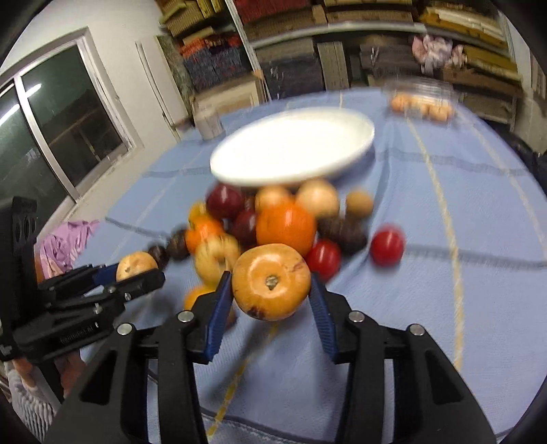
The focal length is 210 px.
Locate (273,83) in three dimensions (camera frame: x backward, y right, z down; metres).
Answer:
(-1.204, 0.022, -0.972)

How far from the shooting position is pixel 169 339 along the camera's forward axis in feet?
0.196

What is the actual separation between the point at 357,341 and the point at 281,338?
9.3 cm

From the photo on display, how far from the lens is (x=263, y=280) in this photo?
0.104 metres

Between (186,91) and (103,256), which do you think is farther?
(186,91)

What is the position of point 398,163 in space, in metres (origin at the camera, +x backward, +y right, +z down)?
(-0.236, 0.172, -0.082)

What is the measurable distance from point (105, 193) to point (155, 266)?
1296 mm

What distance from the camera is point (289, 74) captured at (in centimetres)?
112.9

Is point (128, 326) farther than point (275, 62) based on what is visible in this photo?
No

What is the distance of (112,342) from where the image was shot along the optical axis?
0.170ft

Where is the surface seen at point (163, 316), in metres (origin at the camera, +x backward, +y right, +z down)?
(-0.182, -0.110, 0.095)

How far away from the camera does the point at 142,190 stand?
429mm

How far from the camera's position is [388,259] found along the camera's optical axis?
0.473ft

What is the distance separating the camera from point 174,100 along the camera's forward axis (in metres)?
1.320

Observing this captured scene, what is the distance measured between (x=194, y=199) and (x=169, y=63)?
1639 millimetres

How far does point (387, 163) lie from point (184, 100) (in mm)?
1712

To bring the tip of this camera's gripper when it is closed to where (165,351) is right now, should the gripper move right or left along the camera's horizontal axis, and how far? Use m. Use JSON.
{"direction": "left", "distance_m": 0.035}

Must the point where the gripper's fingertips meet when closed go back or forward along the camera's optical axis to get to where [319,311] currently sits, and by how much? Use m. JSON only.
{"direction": "back", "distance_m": 0.041}

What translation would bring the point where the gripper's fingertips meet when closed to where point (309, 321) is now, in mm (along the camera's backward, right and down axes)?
(-15, 29, 37)

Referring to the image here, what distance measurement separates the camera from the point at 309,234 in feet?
0.489

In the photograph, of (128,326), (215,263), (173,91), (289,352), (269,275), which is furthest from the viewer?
(173,91)

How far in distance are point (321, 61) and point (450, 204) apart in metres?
1.319

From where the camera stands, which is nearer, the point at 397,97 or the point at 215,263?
the point at 215,263

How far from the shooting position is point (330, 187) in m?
0.202

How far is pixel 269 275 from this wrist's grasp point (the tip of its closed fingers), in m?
0.027

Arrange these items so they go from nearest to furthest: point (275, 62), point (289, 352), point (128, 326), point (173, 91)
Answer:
point (128, 326) → point (289, 352) → point (275, 62) → point (173, 91)

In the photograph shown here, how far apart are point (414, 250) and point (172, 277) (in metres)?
0.251
